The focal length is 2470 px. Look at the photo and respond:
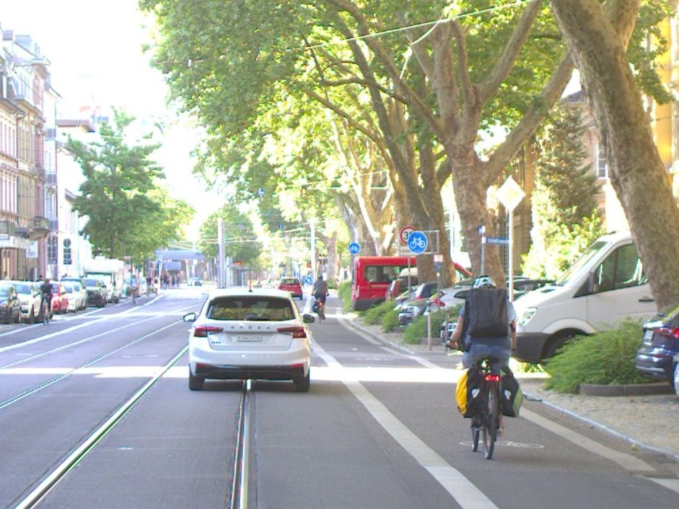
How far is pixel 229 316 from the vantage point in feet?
111

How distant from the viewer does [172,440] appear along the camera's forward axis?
23213 millimetres

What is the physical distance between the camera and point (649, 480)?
65.3 ft

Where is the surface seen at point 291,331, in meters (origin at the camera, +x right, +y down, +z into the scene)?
(-0.64, 1.04, 33.51)

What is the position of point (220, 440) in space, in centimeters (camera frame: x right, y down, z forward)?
(-112, 174, 2324)

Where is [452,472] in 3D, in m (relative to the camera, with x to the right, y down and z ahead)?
(0.91, 1.74, 19.88)

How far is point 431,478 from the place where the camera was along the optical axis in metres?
19.4

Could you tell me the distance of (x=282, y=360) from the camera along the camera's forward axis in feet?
110

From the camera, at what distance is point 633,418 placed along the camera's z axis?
2780 cm

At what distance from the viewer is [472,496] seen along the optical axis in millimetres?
17722

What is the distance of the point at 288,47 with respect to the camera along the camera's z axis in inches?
2806

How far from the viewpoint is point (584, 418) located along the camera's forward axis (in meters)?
29.1
